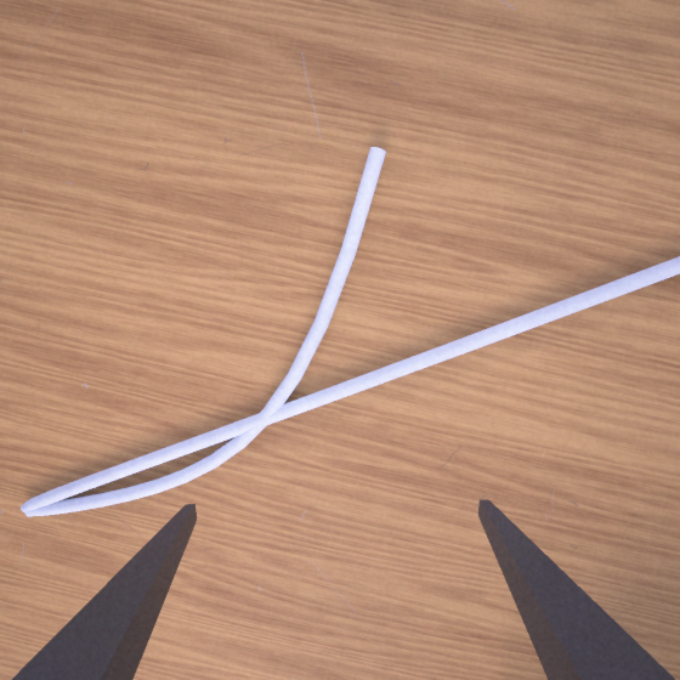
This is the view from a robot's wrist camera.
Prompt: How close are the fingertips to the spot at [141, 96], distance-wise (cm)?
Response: Looks like 18.2 cm.

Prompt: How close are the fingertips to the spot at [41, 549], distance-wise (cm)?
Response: Looks like 20.1 cm.

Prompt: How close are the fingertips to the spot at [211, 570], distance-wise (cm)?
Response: Looks like 13.8 cm.

